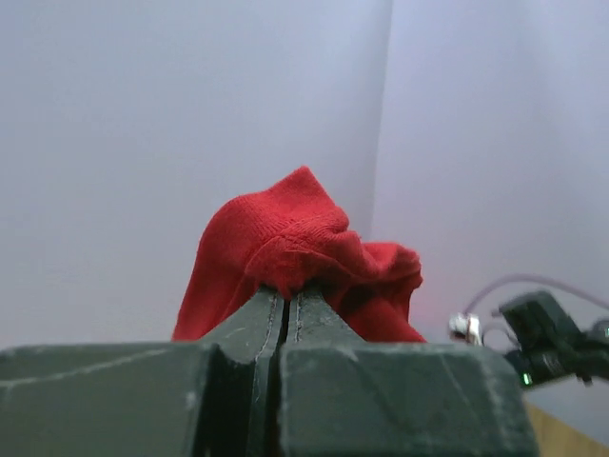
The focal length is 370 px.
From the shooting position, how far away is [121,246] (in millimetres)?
576

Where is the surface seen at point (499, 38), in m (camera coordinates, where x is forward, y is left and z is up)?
(0.704, -0.367, 0.373)

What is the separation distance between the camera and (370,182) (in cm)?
95.5

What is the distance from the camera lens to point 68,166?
1.665 feet

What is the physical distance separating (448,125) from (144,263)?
2.227 feet

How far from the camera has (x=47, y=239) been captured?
507mm

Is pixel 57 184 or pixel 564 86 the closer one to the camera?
pixel 57 184

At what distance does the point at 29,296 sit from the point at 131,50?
371 millimetres

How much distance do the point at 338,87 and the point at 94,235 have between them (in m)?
0.56

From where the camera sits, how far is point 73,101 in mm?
495

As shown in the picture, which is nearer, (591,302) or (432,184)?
(591,302)

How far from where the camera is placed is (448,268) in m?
0.91

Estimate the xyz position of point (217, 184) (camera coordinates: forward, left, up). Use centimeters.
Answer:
(66.1, 15.9, 8.8)

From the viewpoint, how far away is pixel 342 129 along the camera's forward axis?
2.743 feet

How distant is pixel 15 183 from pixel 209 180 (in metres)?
0.27

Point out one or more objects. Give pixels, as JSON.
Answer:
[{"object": "red cloth", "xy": [295, 228]}]

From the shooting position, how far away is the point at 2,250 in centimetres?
47.8

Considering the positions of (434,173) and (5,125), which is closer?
(5,125)
